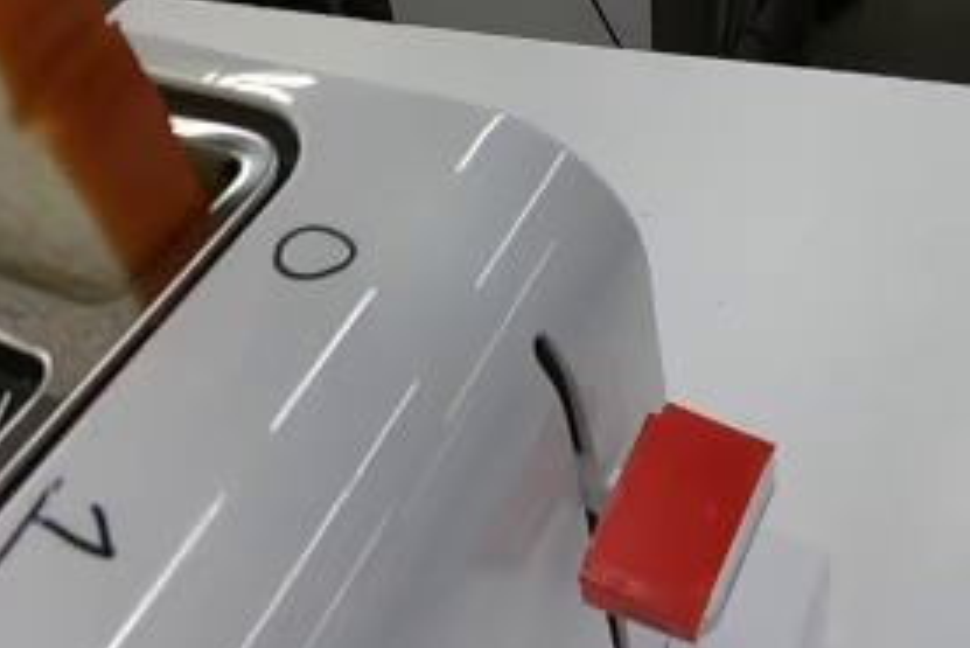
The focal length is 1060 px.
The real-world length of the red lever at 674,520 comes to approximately 34 mm.
